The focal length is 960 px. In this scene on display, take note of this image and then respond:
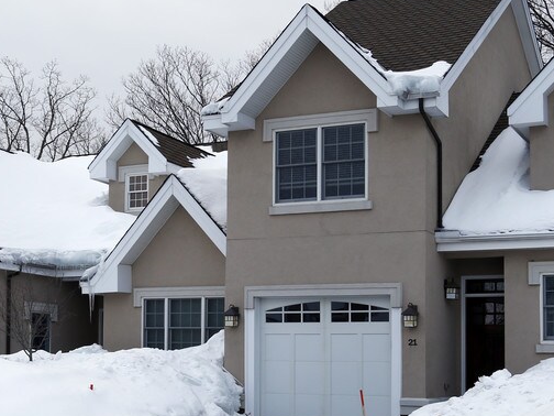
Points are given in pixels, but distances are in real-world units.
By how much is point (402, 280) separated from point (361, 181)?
1.93 meters

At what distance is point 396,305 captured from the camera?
16.2 m

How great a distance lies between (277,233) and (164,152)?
6854mm

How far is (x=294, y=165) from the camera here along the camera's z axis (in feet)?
57.2

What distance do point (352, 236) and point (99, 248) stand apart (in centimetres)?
763

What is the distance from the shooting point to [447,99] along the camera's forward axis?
16.7 metres

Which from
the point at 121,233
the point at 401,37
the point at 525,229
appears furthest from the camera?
the point at 121,233

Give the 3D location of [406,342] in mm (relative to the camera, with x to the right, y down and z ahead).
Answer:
(2196, 2289, 16108)

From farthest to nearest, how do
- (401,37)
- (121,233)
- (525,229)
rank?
1. (121,233)
2. (401,37)
3. (525,229)

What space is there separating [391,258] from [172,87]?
97.2 ft

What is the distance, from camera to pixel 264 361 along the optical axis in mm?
17535

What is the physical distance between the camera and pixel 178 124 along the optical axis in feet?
143

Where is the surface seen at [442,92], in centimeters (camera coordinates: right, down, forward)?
(279, -193, 1618)

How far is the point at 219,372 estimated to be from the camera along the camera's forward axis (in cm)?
1730

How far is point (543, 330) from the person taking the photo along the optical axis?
52.0ft

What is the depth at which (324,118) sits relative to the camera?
1720 cm

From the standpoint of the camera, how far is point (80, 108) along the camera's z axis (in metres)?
46.4

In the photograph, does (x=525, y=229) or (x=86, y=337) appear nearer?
(x=525, y=229)

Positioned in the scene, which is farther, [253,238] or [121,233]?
[121,233]

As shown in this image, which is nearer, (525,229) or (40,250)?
(525,229)

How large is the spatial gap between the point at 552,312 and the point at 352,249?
11.7 feet

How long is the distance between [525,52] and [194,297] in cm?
972

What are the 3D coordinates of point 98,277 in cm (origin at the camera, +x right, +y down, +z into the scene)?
(-373, 146, 2004)
